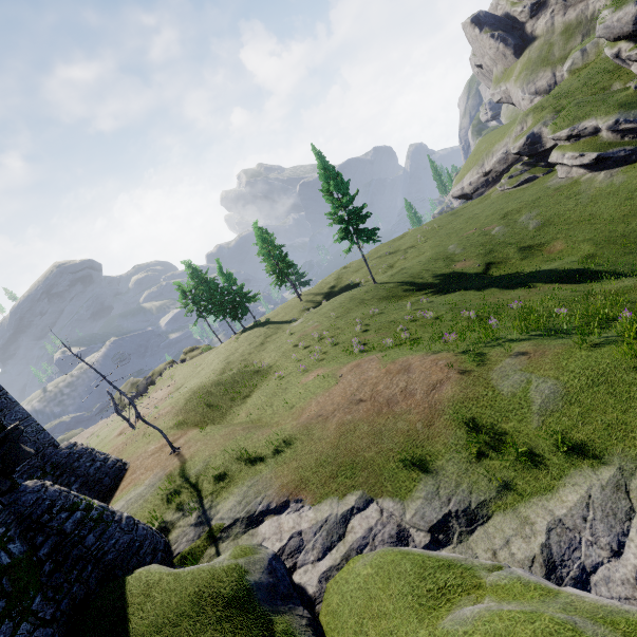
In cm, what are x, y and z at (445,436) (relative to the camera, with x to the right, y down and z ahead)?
(433, 405, 1157)

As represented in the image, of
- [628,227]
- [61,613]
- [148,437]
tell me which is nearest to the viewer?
[61,613]

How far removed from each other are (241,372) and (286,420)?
37.2ft

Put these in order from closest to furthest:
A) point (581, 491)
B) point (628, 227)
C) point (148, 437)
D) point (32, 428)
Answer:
point (581, 491) < point (32, 428) < point (148, 437) < point (628, 227)

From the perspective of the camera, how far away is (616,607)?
5064mm

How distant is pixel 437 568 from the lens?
23.8 ft

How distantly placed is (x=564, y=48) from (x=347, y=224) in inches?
1956

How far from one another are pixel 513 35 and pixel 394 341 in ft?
233

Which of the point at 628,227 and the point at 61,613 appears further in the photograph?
the point at 628,227

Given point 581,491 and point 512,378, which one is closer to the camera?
point 581,491

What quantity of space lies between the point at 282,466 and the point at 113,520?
5942 millimetres

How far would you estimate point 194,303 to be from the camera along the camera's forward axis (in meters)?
52.2

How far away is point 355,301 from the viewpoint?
34.2m

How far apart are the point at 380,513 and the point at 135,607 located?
23.4 ft

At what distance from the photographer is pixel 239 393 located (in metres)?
25.1

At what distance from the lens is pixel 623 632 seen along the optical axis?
457 centimetres

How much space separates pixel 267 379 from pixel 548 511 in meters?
19.9

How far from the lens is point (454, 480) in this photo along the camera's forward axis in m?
10.3

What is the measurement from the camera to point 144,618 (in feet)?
28.2

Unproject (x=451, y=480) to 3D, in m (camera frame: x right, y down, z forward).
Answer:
(4.07, 4.95, 10.34)

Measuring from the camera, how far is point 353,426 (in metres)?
13.9

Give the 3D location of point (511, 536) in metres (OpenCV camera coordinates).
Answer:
(4.85, 5.46, 8.49)

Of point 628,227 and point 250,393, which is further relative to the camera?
point 628,227
